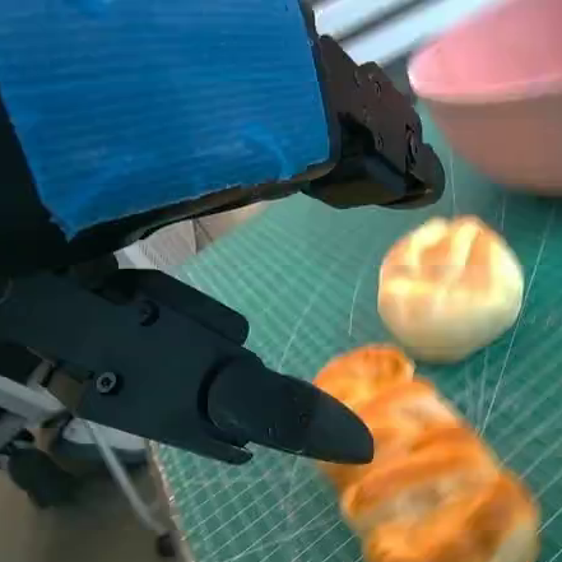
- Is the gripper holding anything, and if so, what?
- No, the gripper's fingers are open and not holding anything.
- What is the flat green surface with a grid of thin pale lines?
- It looks like a cutting mat.
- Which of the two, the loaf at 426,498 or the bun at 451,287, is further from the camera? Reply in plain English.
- The bun is further away.
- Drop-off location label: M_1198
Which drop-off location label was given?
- M_1198
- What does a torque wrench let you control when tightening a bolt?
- It lets you control how much turning force is applied to the bolt.
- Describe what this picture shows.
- A black robot gripper with a blue patch is open above a green gridded mat, with a round bun, a longer ridged bread and part of a pink bowl-like object in view.
